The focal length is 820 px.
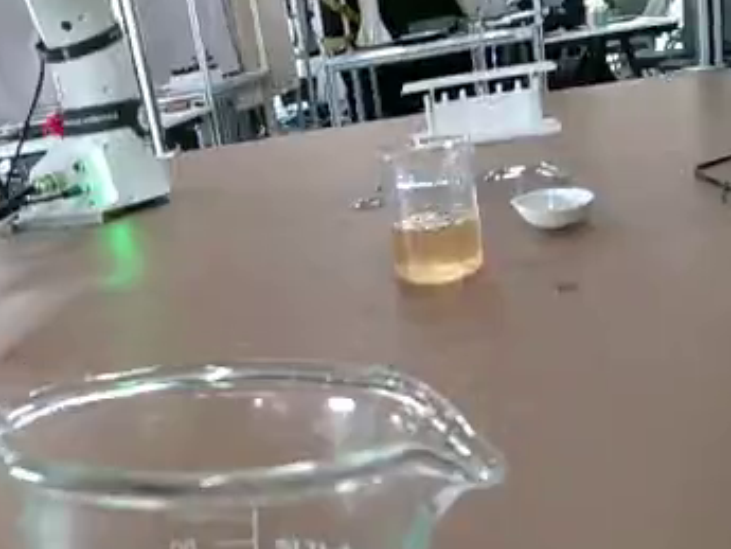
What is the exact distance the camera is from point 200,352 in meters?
0.558

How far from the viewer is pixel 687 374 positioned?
1.401 ft

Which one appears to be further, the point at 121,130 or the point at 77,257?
the point at 121,130

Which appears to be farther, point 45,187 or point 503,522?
point 45,187

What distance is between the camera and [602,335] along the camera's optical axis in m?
0.490

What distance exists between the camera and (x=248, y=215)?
1.005m

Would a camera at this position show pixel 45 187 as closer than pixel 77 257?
No

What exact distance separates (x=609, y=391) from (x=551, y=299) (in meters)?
0.147

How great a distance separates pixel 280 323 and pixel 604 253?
0.254m

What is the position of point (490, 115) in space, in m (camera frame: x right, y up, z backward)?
(0.184, 0.236, -1.246)

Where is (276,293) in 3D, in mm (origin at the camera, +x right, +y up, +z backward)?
(-73, -16, -667)

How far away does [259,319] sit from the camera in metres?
0.612

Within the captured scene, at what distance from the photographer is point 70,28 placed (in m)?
1.054

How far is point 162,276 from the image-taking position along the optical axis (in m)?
0.776

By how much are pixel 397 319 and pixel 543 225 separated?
21.1cm

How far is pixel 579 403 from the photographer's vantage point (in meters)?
0.413

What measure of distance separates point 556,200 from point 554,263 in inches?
4.58

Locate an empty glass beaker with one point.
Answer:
[238,528]
